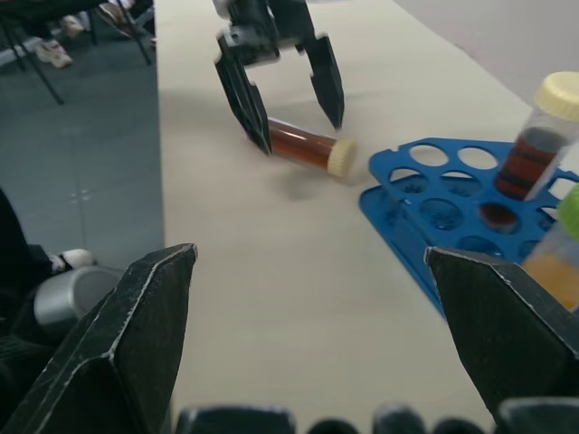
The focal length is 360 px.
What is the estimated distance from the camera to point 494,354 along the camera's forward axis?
7.3 centimetres

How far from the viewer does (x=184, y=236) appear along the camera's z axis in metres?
0.264

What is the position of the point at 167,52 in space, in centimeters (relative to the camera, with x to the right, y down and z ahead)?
(-15.4, -21.5, 46.4)

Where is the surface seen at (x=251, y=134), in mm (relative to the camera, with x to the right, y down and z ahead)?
(-25, -61, 264)

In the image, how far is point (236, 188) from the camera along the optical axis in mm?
298

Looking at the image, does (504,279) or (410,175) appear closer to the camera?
(504,279)

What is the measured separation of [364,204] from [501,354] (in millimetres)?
215

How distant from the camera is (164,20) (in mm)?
535

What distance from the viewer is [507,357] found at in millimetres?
69

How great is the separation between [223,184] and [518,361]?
25.8 cm

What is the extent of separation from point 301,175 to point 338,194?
3.7 centimetres

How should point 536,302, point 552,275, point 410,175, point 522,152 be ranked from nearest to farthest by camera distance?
point 536,302
point 552,275
point 522,152
point 410,175

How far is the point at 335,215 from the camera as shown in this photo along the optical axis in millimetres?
279

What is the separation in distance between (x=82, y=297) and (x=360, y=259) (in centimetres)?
31.4

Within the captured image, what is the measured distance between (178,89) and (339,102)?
8.05 inches

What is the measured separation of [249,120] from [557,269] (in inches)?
7.72

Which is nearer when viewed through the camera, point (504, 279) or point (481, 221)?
point (504, 279)

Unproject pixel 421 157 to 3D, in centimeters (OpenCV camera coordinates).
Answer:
(10.8, -4.7, 28.3)

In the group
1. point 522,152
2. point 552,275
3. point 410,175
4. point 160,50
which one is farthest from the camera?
point 160,50

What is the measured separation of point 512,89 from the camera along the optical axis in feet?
1.290

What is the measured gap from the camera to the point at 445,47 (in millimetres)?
462

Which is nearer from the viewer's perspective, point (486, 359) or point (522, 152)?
point (486, 359)

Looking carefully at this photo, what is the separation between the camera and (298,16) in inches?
10.42
